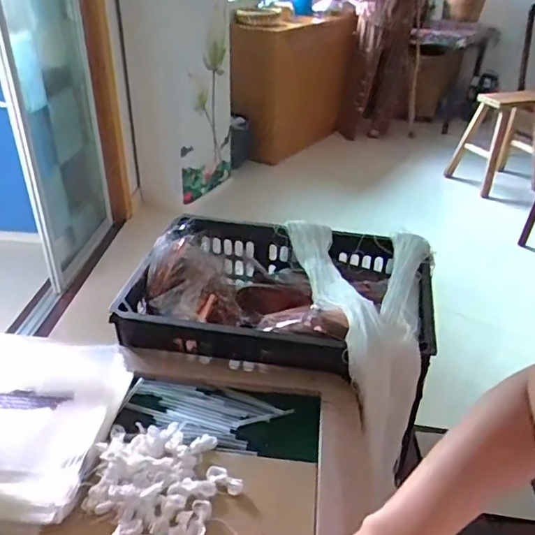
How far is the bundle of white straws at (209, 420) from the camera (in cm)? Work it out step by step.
Opposite edges: (139, 378), (288, 415)
True size ≈ 18.7 cm
Apparent size = √((288 − 139)² + (415 − 378)²) = 154 px
Focal length ≈ 510 px
Distance from the camera = focal length × true size ÷ apparent size = 510 × 18.7 ÷ 154 = 61.9 cm
